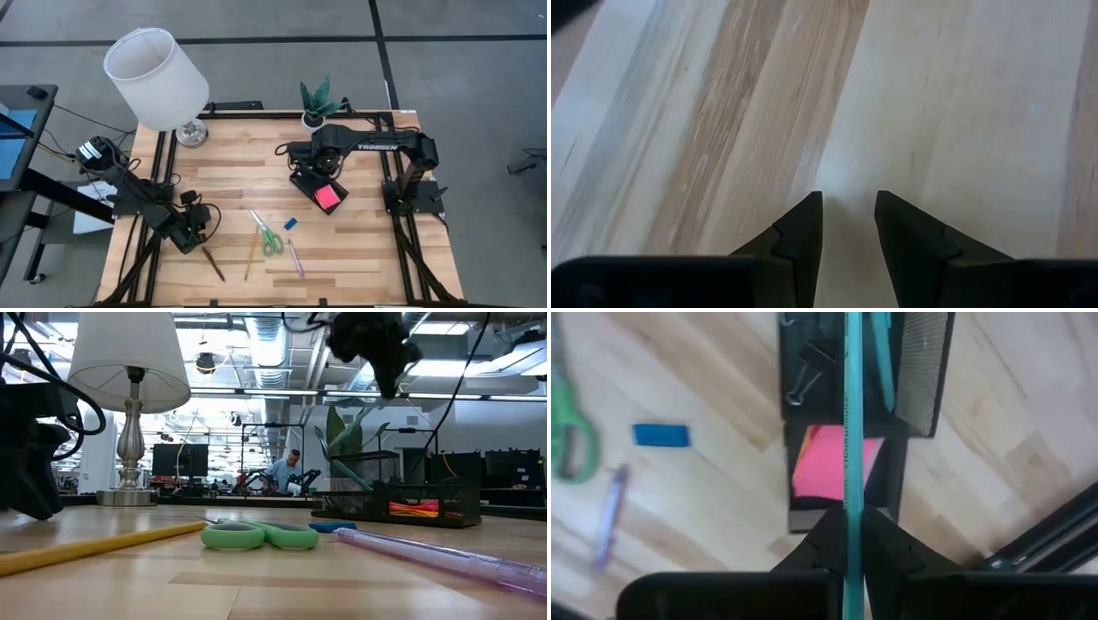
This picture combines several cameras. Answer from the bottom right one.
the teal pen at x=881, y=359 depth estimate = 24.2cm
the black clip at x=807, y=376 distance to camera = 25.6cm
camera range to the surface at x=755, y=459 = 28.4cm
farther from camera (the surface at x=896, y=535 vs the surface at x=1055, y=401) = the surface at x=1055, y=401
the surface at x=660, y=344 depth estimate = 24.1cm
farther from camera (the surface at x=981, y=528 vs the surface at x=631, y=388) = the surface at x=981, y=528
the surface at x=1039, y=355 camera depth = 26.3cm
